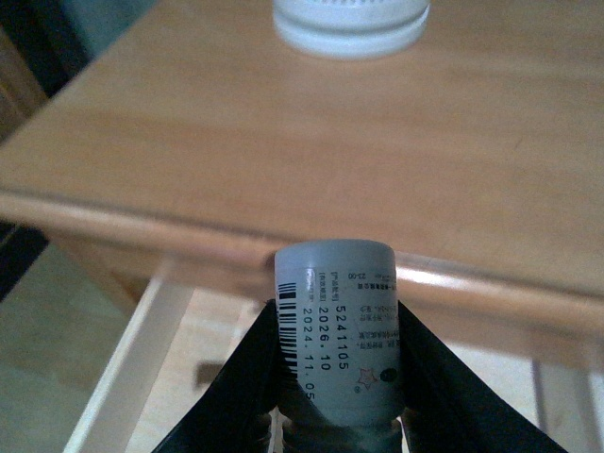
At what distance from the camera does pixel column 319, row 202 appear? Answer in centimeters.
Pixel column 319, row 202 sits about 20.5 cm away.
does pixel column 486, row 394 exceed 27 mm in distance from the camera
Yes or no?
yes
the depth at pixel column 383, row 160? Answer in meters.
The depth is 0.224 m.
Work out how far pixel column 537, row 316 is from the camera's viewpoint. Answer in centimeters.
Depth: 16.9 cm.
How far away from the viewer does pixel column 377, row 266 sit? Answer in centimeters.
Approximately 8.4 cm.
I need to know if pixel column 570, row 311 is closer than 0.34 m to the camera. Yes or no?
yes
